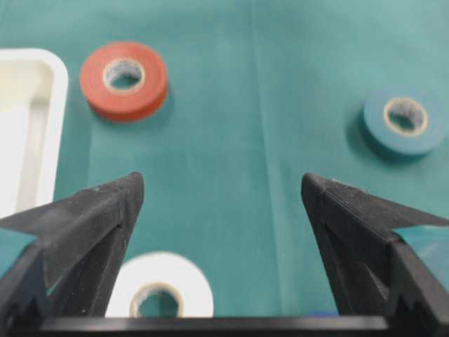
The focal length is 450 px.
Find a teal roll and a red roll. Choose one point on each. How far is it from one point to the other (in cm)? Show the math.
Teal roll: at (404, 119), depth ≈ 39.2 cm
Red roll: at (133, 60), depth ≈ 40.1 cm
Offset across the image ≈ 24.6 cm
Depth offset = 40.1 − 39.2 = 0.9 cm
Straight-line distance = √(offset across the image² + depth offset²) = √(24.6² + 0.9²) = 24.6 cm
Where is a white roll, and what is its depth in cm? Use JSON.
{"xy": [150, 273], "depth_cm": 31.7}
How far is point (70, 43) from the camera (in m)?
0.430
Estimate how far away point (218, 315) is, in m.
0.333
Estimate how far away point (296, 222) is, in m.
0.355
